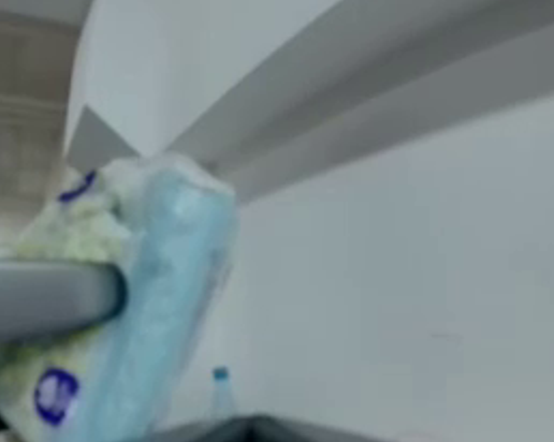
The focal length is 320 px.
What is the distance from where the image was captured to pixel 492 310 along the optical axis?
36.6 centimetres

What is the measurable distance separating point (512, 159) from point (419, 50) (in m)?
0.213

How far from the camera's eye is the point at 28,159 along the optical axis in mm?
3651

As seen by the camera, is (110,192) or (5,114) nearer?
(110,192)

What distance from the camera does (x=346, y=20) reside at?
407mm

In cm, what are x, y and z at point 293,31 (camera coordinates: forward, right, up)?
(42.8, 2.5, 26.4)

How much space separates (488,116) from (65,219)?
1.550 ft

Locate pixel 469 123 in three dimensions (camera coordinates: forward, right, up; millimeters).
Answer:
(407, 257, 135)

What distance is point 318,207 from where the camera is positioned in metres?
0.596

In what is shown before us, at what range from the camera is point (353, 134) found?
54.8 cm

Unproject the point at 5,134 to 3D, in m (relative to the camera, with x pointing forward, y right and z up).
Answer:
(2.941, -3.012, 1.083)

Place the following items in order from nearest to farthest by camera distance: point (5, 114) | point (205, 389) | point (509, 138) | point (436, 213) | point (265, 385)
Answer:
point (509, 138), point (436, 213), point (265, 385), point (205, 389), point (5, 114)

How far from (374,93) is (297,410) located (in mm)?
609

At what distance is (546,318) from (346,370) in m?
0.320

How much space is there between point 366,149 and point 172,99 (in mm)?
461

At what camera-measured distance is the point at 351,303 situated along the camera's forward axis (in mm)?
528

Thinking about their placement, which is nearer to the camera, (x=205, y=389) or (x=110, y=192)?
(x=110, y=192)

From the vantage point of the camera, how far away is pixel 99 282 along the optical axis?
101mm

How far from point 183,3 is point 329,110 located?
0.488m

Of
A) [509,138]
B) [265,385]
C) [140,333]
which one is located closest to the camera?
[140,333]

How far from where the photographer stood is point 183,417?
0.691 meters

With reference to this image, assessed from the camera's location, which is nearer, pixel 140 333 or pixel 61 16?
pixel 140 333

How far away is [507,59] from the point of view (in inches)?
14.40
